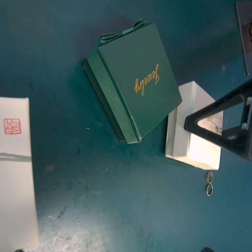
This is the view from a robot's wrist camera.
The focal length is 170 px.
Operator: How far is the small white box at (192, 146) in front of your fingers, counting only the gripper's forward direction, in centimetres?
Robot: Approx. 12.1 cm.
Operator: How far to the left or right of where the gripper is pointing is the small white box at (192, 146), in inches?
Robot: That's 3.7 in right.
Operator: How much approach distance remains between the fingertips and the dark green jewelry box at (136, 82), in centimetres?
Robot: Roughly 10.7 cm.
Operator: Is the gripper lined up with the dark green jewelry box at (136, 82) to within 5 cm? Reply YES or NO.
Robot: NO
